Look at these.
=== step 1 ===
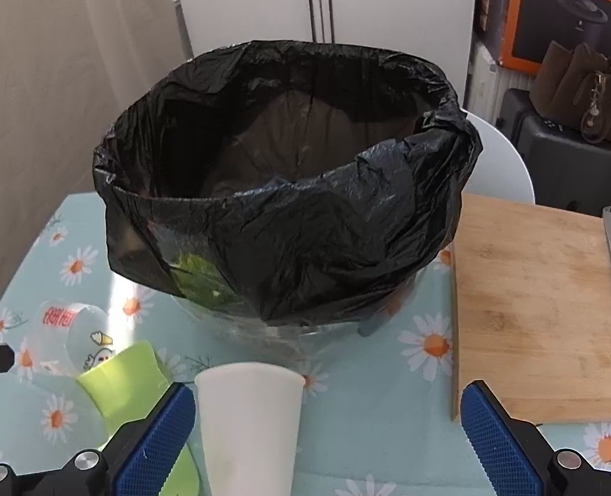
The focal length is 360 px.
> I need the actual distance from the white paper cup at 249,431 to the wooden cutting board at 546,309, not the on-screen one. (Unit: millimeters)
approx. 271 millimeters
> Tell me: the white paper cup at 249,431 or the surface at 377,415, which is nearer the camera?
the white paper cup at 249,431
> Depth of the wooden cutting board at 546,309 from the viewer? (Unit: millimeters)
approx. 269 millimeters
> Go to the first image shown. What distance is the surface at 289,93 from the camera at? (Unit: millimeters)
approx. 332 millimeters
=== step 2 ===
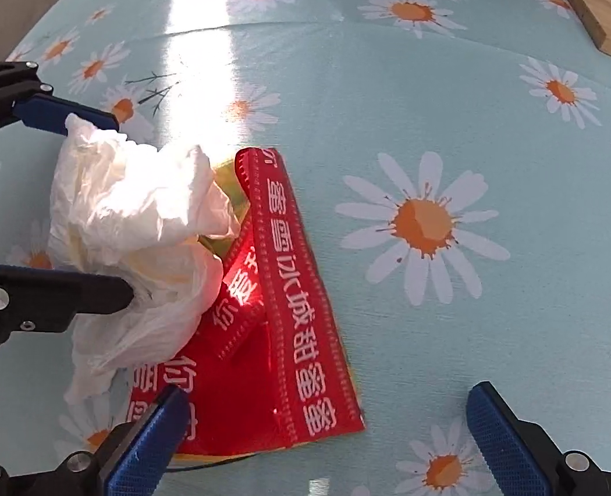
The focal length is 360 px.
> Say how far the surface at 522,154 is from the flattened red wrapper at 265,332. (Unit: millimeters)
approx. 135 millimeters
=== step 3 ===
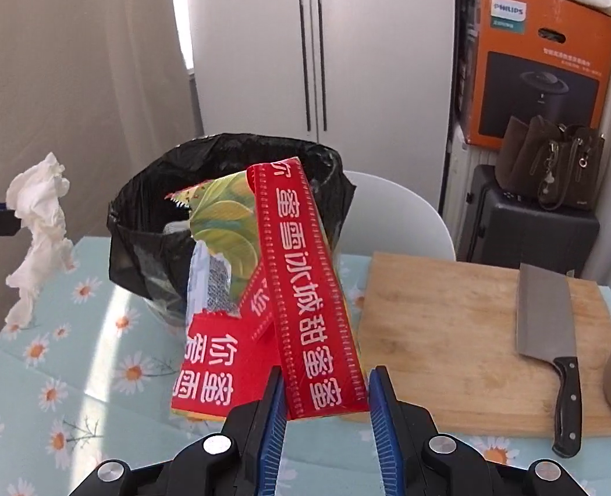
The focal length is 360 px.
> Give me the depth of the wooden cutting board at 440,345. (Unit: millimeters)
approx. 358 millimeters
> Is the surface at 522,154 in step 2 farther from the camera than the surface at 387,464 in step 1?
no
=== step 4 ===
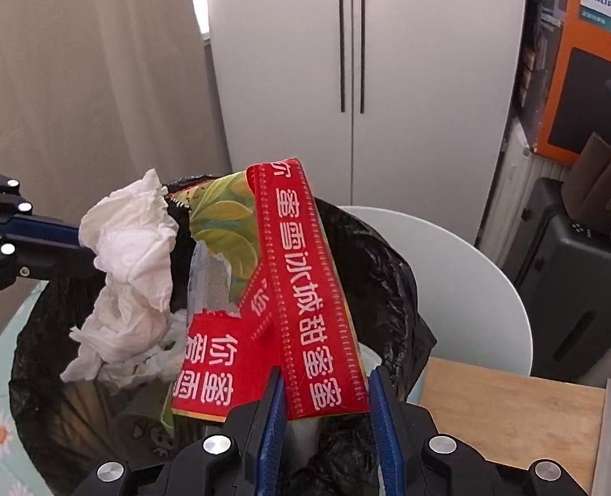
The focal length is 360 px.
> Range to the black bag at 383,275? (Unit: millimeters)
approx. 194 millimeters
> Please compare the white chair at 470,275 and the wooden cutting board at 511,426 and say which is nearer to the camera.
the wooden cutting board
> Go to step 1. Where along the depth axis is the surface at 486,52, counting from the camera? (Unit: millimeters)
approx. 905 millimeters
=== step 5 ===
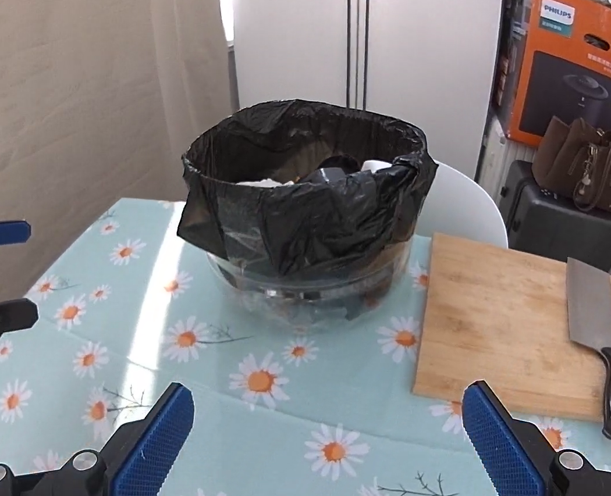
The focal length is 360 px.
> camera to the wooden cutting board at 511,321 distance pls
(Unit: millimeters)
approx. 355 millimeters
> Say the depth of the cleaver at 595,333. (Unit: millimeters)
approx. 318 millimeters
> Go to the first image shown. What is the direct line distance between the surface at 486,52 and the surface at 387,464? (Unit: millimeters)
approx. 1160 millimeters
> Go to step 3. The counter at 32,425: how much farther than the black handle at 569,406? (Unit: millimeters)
approx. 59 millimeters
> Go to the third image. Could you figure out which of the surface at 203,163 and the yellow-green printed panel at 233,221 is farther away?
the surface at 203,163
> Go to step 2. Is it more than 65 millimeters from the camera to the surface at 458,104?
yes
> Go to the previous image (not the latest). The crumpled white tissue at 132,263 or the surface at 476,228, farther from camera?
the surface at 476,228
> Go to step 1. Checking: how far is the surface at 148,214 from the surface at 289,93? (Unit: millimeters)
approx. 232 millimeters
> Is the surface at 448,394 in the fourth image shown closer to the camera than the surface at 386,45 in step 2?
no
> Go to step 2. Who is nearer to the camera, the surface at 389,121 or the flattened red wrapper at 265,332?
the flattened red wrapper at 265,332
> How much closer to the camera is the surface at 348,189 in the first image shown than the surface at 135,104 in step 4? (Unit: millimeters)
732 millimeters
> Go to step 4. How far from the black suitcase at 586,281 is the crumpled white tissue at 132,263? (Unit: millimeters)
approx. 865 millimeters
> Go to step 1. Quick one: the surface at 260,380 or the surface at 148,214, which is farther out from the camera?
the surface at 260,380
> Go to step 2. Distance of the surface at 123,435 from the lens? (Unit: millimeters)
approx. 75 millimeters
